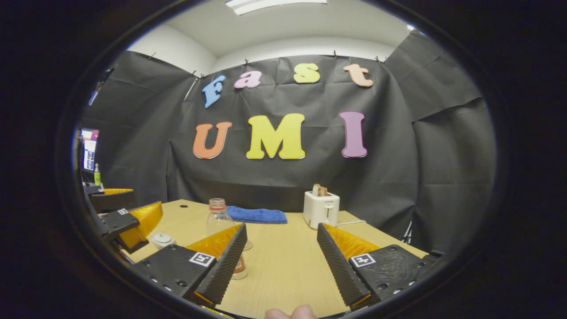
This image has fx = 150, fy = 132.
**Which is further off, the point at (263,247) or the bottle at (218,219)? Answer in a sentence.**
The point at (263,247) is further away.

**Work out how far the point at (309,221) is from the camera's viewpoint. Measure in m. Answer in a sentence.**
It's roughly 0.577 meters from the lens.

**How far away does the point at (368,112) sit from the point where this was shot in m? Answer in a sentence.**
The point at (368,112) sits about 0.730 meters away.

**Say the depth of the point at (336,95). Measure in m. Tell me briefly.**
Close to 0.815 meters.

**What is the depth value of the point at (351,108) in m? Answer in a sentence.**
It's about 0.768 meters away.

